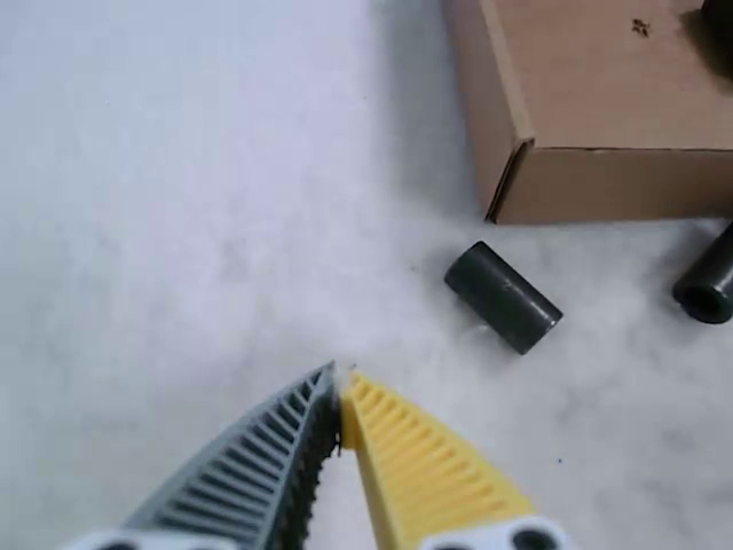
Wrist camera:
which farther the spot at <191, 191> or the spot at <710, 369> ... the spot at <191, 191>
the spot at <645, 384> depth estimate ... 6.5 inches
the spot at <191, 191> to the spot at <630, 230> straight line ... 6.5 inches
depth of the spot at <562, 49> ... 8.6 inches
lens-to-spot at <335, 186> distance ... 7.9 inches
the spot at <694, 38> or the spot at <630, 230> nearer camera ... the spot at <630, 230>
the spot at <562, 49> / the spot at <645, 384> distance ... 5.5 inches
